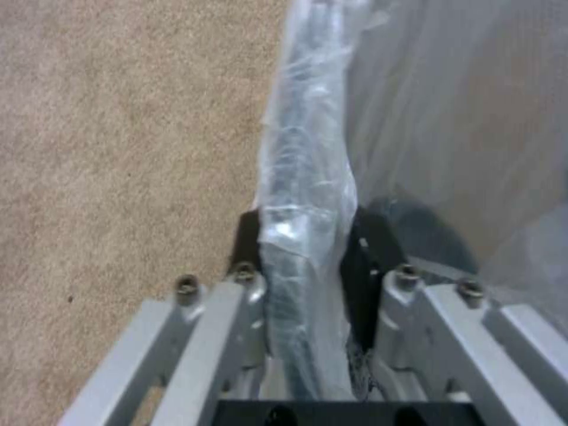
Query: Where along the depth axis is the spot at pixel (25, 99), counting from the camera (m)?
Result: Estimated at 0.419 m.
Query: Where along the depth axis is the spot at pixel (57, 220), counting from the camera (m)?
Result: Estimated at 0.366 m.
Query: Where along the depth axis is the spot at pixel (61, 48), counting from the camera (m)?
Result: Estimated at 0.439 m.
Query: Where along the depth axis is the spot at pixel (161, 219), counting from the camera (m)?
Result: Estimated at 0.360 m.
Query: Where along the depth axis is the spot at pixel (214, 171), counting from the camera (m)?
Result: Estimated at 0.372 m.
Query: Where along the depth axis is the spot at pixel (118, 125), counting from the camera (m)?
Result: Estimated at 0.398 m.
